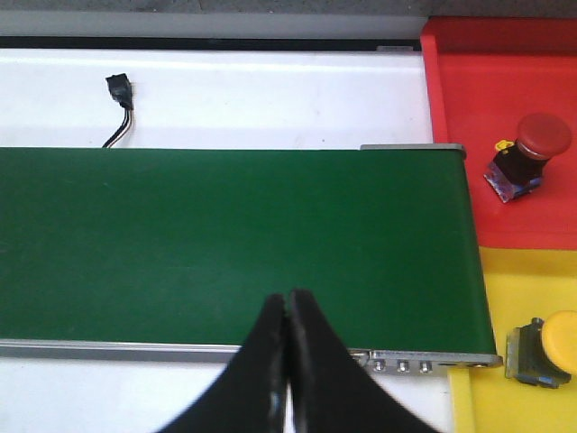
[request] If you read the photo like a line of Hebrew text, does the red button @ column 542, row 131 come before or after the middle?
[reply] before
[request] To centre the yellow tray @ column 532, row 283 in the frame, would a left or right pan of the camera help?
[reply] right
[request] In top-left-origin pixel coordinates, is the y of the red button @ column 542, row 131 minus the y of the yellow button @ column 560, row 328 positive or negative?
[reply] negative
